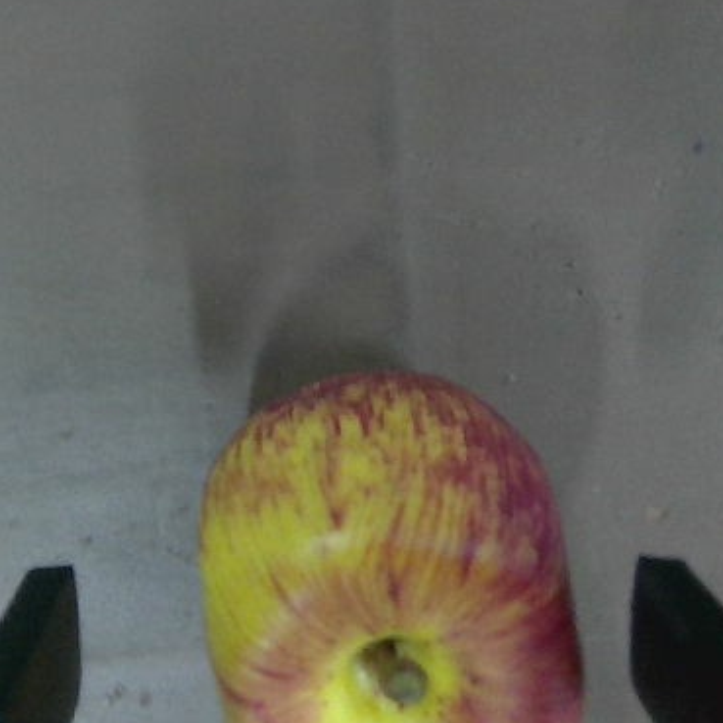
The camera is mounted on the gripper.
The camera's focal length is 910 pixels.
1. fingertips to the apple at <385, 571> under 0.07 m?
yes
